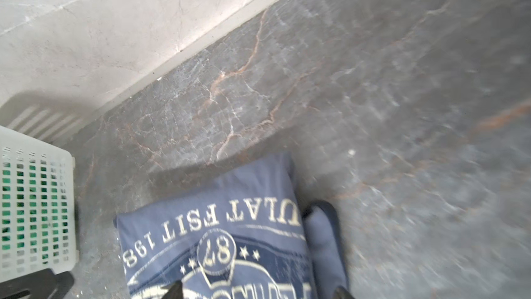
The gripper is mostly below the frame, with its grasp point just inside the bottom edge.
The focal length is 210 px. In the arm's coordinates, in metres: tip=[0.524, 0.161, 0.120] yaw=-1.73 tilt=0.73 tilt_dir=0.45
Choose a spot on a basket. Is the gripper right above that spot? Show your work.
Basket: pixel (31, 215)
Spot straight below the gripper: (300, 257)
Error right in the picture ≈ -0.381 m
Error up in the picture ≈ 0.021 m
Picture right, in the arm's axes = (cos(yaw), sin(yaw)) = (cos(-1.73), sin(-1.73)) = (-0.159, -0.987)
Picture up, in the arm's axes = (-sin(yaw), cos(yaw)) = (0.987, -0.159)
Move = error right * picture right + error up * picture up = -0.381 * (-0.159, -0.987) + 0.021 * (0.987, -0.159) = (0.081, 0.373) m
Target = tip + move = (0.524, 0.161) + (0.081, 0.373) = (0.605, 0.534) m
Length of the move = sqrt(0.081^2 + 0.373^2) = 0.382 m
Lined up (within 0.02 m)? 0.382 >= 0.02, so no
